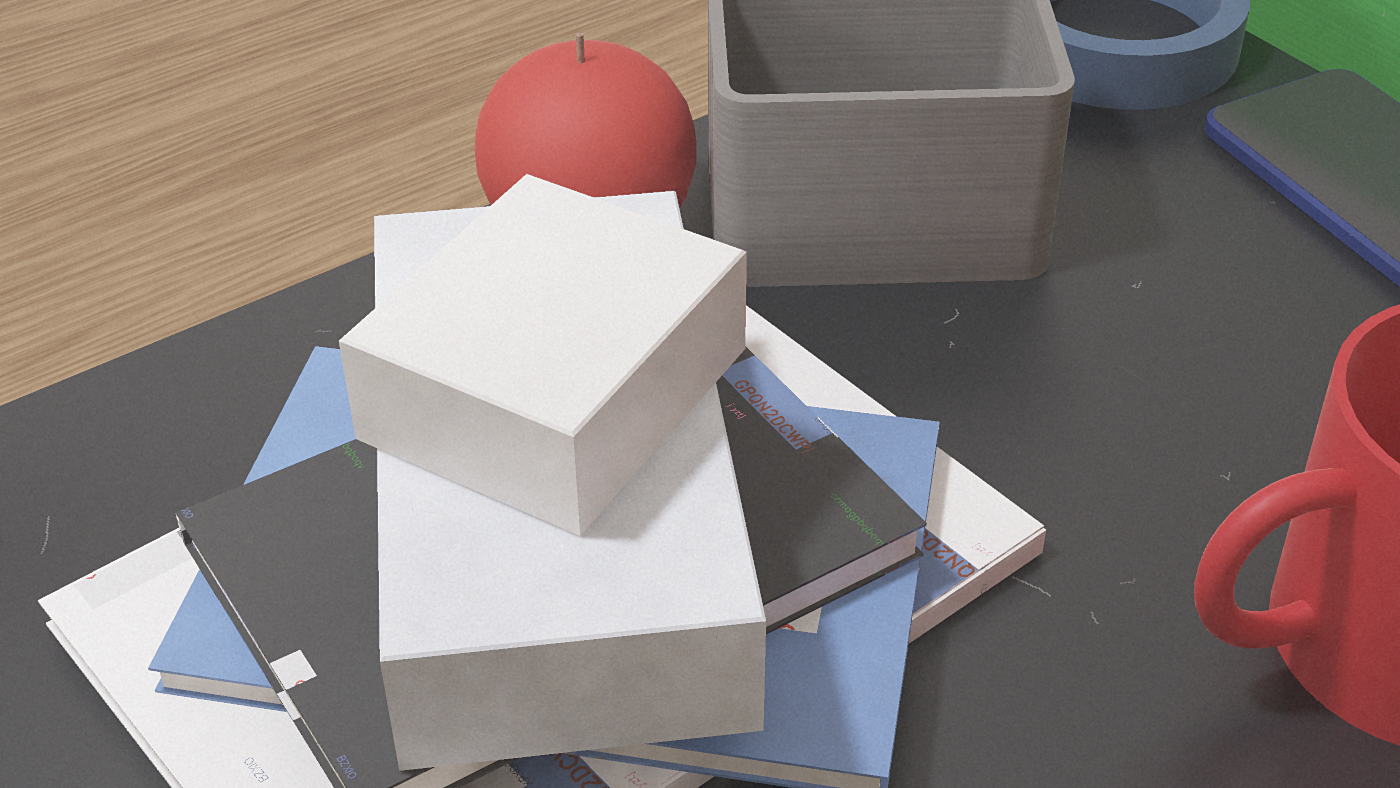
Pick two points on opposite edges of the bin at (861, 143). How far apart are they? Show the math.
True span: about 11.6 cm
Endpoints: (708, 143), (1065, 143)
Apparent span = 1065 - 708 = 357 px
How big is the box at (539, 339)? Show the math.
True span: about 7.9 cm
Endpoints: (405, 282), (693, 406)
Apparent span = sqrt((693 - 405)^2 + (406 - 282)^2) = 314 px
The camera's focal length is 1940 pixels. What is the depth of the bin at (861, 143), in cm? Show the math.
Depth = focal length * true span / apparent span = 1940 * 11.6 / 357 = 63.0 cm
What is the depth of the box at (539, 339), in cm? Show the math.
Depth = focal length * true span / apparent span = 1940 * 7.9 / 314 = 48.8 cm
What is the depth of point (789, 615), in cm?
52.0
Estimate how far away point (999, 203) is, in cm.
64.2
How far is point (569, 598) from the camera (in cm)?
45.3
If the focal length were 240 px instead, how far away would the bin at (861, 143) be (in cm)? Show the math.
Depth = focal length * true span / apparent span = 240 * 11.6 / 357 = 7.8 cm
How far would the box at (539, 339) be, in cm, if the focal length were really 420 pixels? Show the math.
Depth = focal length * true span / apparent span = 420 * 7.9 / 314 = 10.6 cm
